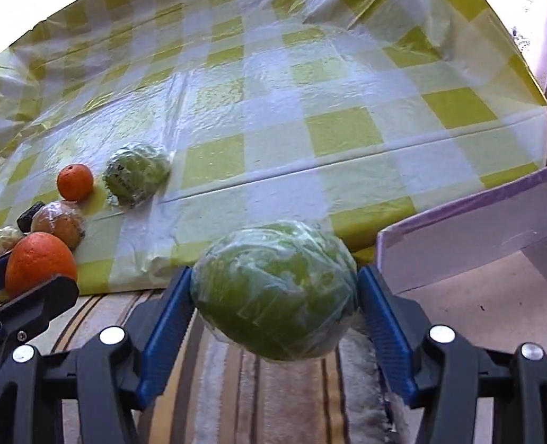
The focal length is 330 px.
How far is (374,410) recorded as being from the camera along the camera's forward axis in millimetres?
158

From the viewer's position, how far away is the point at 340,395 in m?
0.160

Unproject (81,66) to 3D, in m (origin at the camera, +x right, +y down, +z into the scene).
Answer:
(-0.403, -0.312, 0.536)

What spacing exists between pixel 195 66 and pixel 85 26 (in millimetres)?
395

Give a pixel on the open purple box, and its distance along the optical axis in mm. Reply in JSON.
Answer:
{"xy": [545, 266], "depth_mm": 241}

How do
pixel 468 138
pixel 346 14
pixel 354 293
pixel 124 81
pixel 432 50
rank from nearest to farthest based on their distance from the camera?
pixel 354 293
pixel 468 138
pixel 432 50
pixel 346 14
pixel 124 81

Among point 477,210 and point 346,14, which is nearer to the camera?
point 477,210

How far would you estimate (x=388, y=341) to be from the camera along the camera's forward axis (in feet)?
0.272

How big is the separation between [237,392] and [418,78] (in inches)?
12.34

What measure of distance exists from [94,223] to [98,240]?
0.99 inches

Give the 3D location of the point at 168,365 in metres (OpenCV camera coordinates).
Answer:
(-0.030, 0.041, 0.084)

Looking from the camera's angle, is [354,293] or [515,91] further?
[515,91]

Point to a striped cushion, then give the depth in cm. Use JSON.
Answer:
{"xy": [253, 425], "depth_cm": 14.1}

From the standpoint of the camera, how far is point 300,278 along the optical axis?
99mm

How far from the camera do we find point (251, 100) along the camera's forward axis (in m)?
0.321

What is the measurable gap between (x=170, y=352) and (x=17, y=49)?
866mm

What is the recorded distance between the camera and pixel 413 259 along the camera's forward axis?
0.730 feet

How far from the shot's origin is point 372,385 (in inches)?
6.73

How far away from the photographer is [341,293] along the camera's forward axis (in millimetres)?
102
